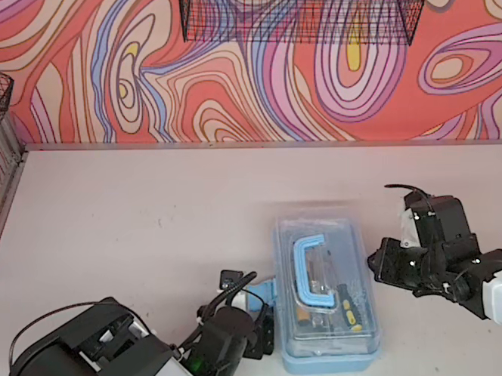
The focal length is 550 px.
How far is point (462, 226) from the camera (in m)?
0.709
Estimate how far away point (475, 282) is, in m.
0.636
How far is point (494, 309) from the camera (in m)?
0.625
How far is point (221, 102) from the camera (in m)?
1.200
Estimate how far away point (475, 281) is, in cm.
63.8
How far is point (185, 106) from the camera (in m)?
1.202
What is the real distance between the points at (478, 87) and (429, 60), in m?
0.142
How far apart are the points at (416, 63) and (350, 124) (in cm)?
19.6
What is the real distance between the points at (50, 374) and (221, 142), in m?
0.840
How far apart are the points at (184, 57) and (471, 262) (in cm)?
70.6
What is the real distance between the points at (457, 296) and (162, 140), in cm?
80.0
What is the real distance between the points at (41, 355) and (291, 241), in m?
0.488
